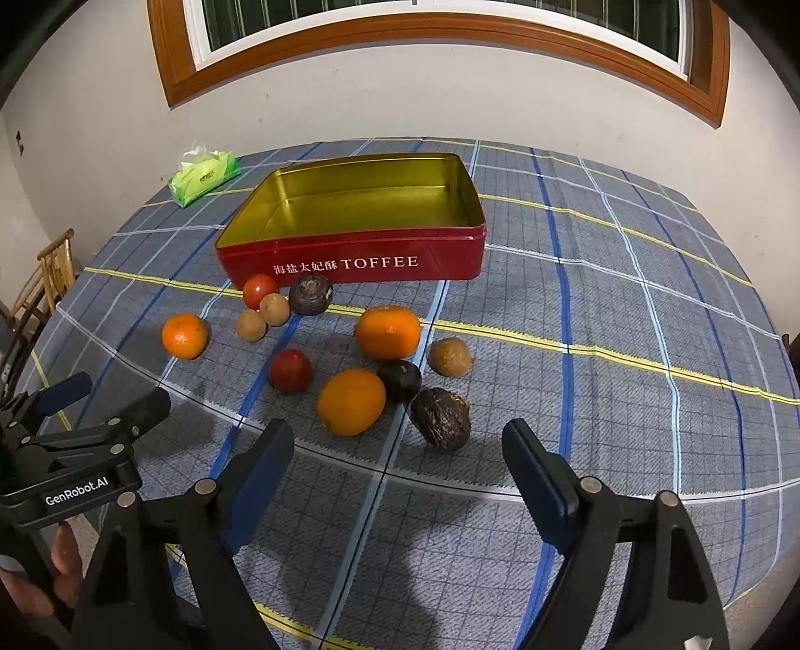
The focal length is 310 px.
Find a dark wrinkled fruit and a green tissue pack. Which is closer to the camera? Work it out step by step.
Dark wrinkled fruit: pixel (440, 414), depth ≈ 15.3 cm
Green tissue pack: pixel (204, 170), depth ≈ 41.7 cm
Comparison: 15.3 < 41.7
Answer: dark wrinkled fruit
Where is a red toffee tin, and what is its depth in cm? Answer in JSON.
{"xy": [381, 217], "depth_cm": 31.9}
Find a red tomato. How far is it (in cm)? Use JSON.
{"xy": [259, 285], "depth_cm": 22.9}
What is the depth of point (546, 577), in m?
0.12
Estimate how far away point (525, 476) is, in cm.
8.7
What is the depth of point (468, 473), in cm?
16.1
